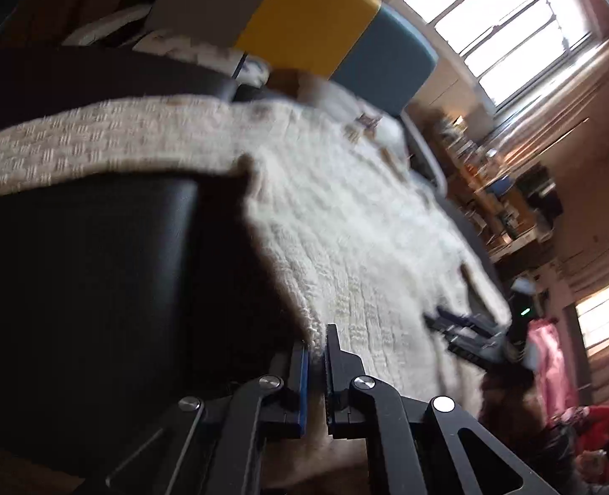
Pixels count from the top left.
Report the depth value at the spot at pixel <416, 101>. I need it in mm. 1220 mm
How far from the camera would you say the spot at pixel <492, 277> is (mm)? 685 mm
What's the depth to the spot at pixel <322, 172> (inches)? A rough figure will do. 13 in
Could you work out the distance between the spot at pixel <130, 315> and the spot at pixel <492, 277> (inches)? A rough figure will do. 36 in
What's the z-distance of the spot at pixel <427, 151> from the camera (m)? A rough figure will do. 0.91 m
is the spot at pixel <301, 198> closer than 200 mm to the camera no
